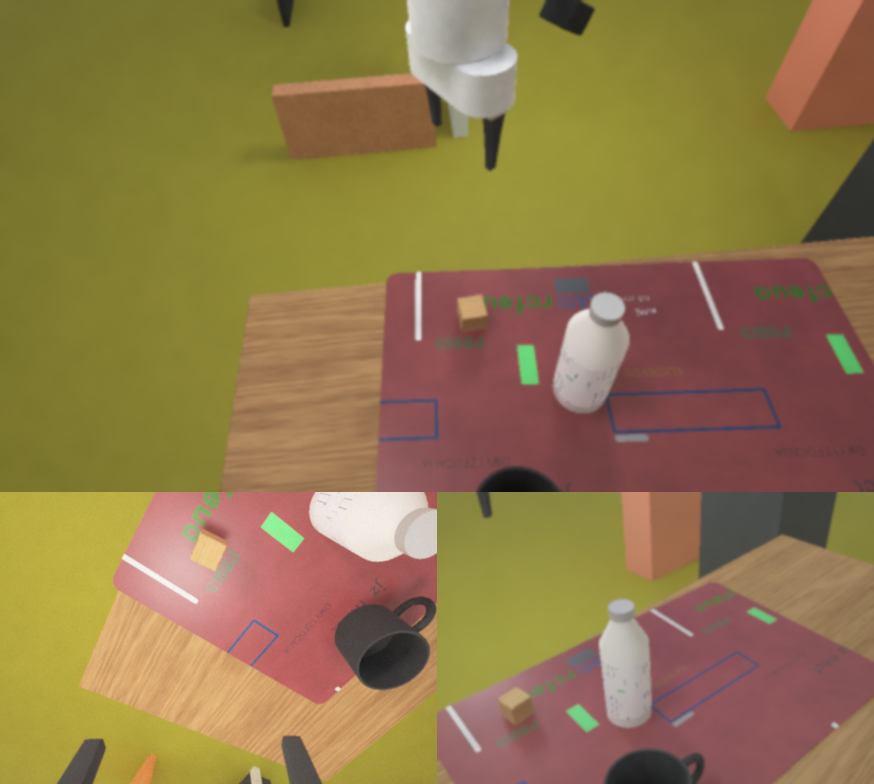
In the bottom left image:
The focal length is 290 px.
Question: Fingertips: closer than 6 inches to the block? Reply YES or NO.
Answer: NO

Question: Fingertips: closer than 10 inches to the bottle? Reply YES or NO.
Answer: YES

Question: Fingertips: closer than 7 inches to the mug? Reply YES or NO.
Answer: NO

